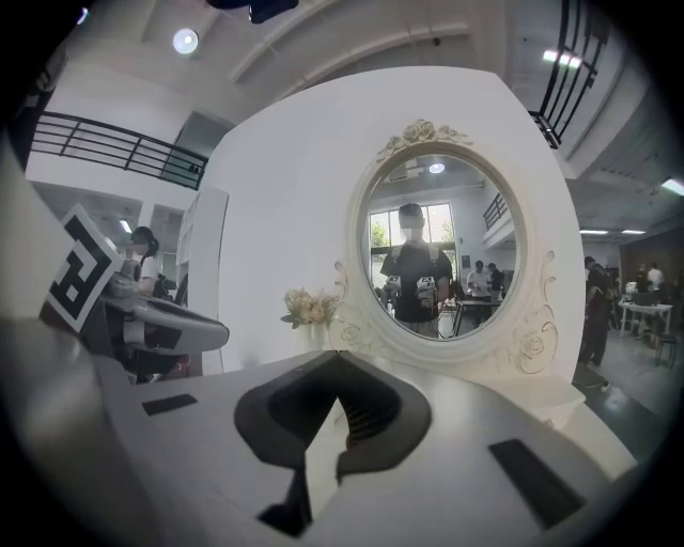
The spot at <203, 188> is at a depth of 103.9cm.
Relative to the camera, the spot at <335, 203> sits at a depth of 55.0cm.
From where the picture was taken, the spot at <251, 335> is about 80.7cm away.
